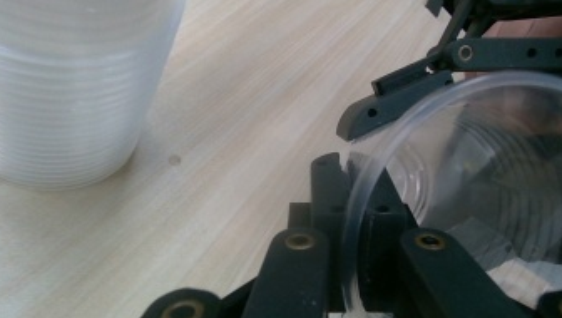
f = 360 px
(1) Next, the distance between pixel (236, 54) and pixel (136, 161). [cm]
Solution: It's about 10 centimeters.
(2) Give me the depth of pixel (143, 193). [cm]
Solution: Pixel (143, 193) sits about 18 centimeters away.
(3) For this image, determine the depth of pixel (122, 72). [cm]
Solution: 11 centimeters.
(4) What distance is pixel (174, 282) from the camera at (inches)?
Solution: About 7 inches.
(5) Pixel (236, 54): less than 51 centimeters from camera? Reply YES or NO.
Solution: YES
